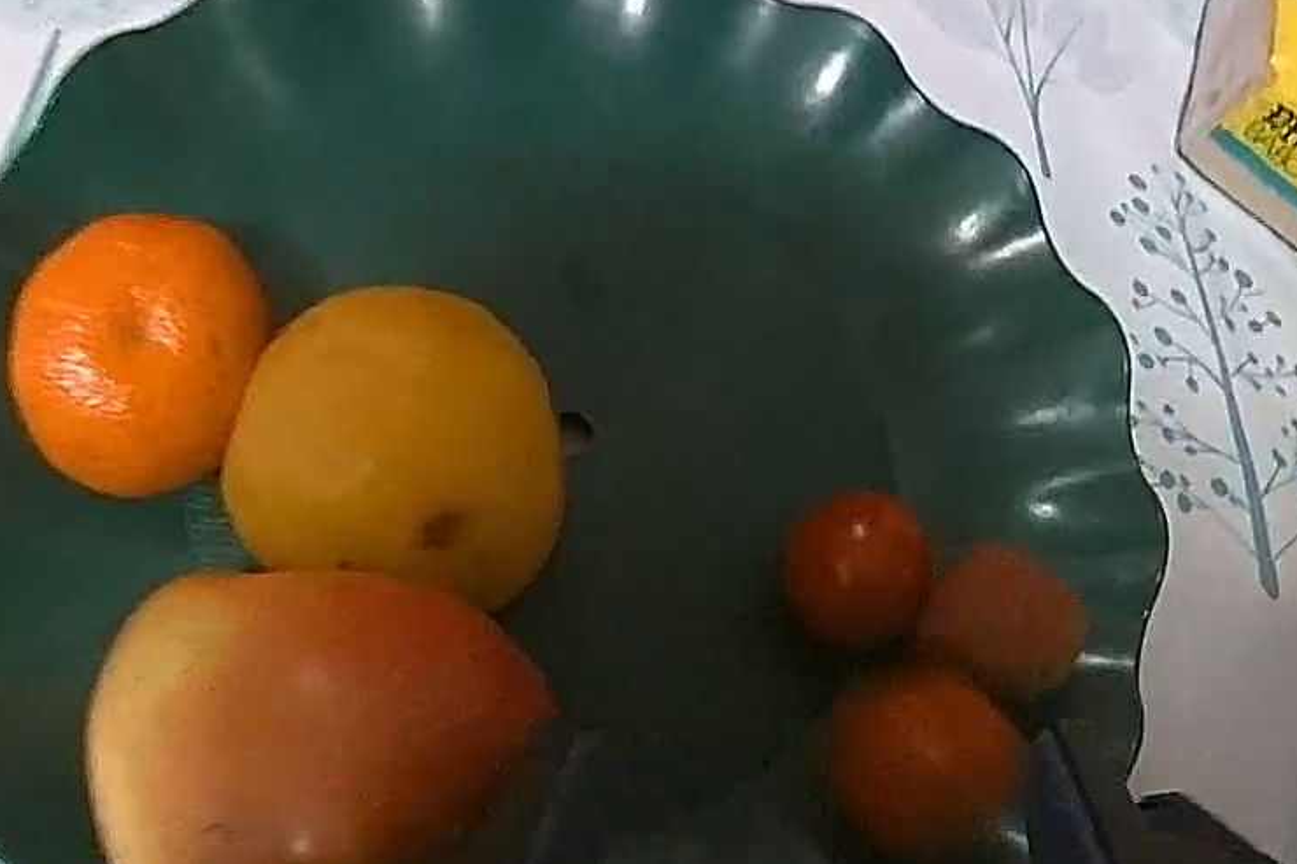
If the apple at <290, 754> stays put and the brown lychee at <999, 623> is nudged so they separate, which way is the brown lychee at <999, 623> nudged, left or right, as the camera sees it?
right
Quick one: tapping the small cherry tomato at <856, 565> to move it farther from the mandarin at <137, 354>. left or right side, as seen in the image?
left
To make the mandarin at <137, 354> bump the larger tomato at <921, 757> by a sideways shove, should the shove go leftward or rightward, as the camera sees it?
rightward
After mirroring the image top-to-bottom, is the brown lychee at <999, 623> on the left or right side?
right
